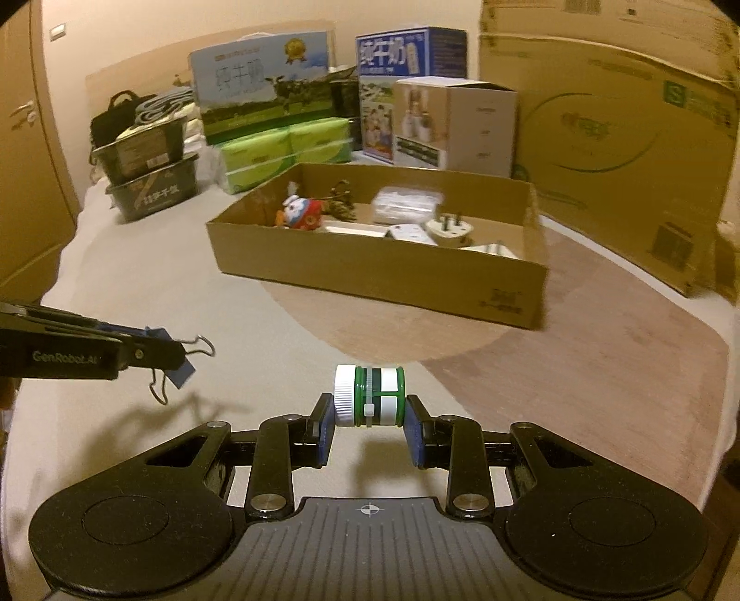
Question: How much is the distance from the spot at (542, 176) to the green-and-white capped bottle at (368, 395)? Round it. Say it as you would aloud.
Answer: Forty-six centimetres

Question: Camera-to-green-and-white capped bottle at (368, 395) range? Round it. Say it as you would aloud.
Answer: Thirteen centimetres

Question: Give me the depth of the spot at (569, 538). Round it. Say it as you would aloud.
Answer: Four centimetres

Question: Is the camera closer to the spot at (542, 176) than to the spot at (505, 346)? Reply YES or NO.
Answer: NO

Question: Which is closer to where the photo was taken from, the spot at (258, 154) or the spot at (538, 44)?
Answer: The spot at (538, 44)

